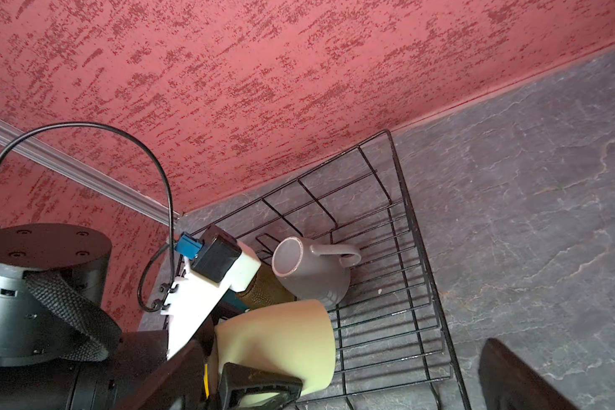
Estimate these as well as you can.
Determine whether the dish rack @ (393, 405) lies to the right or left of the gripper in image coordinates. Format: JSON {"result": "right"}
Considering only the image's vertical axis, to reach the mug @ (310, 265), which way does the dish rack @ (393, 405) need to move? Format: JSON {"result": "up"}
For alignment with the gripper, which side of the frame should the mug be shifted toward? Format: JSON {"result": "right"}
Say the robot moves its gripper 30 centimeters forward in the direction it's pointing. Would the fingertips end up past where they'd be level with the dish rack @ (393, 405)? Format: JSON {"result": true}
